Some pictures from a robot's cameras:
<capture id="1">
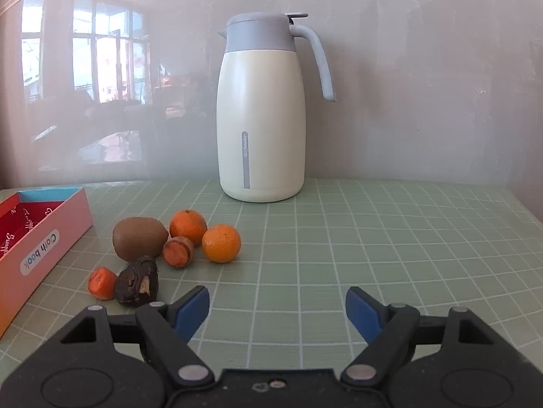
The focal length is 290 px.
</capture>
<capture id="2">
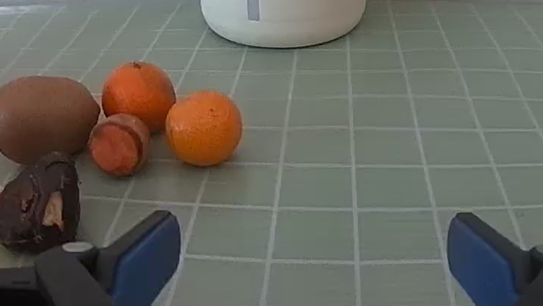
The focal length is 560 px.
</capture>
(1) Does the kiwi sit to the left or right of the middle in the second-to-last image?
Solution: Left.
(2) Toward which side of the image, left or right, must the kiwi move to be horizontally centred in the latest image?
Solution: Right.
